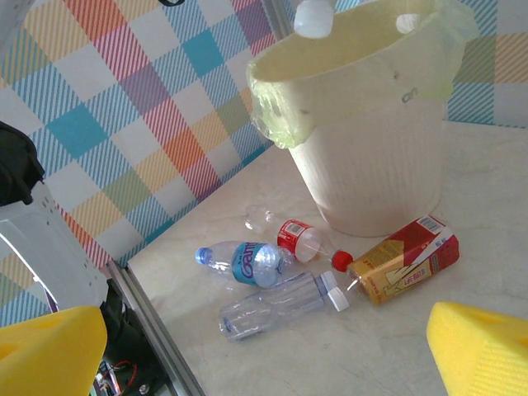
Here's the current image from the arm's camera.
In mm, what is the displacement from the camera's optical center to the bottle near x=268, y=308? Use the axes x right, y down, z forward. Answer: (13, 166, 490)
